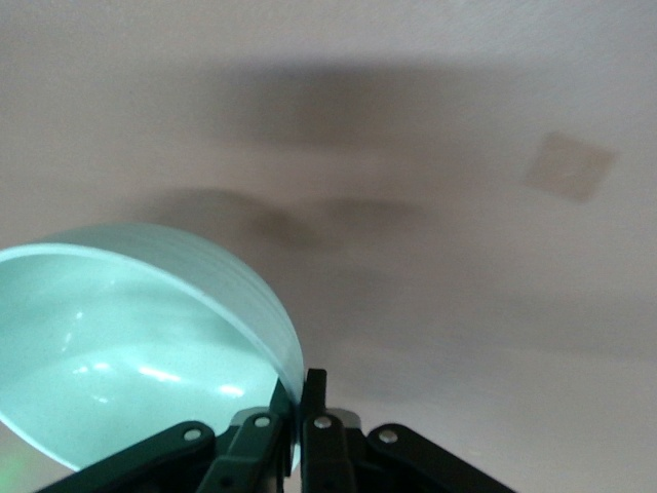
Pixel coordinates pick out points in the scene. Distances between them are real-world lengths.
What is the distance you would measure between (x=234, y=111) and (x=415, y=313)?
0.138 m

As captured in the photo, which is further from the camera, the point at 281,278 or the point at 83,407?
the point at 281,278

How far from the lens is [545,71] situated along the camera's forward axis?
0.502 feet

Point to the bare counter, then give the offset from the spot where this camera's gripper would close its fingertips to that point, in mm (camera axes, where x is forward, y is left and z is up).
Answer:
(430, 258), offset (35, -61, 55)

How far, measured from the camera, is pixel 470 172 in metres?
0.176

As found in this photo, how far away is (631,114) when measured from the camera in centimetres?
15.4

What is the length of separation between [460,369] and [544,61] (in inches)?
6.35

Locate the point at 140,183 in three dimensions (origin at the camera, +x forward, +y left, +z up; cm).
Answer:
(21.0, 10.2, 3.4)

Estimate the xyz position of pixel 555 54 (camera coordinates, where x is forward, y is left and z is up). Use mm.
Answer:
(150, -86, 74)

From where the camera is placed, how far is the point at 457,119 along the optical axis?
0.167 metres

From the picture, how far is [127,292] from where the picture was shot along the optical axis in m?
0.174

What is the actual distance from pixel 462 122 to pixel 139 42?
5.79 inches

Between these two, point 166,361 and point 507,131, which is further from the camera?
point 166,361

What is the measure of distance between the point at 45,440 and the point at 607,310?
0.258 metres

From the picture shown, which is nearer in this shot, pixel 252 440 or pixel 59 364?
pixel 252 440

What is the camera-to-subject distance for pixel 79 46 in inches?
7.18

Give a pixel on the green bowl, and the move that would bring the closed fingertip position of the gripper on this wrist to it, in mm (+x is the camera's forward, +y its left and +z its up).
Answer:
(123,339), offset (17, 84, 18)

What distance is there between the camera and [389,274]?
0.208m

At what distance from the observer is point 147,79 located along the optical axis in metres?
0.184
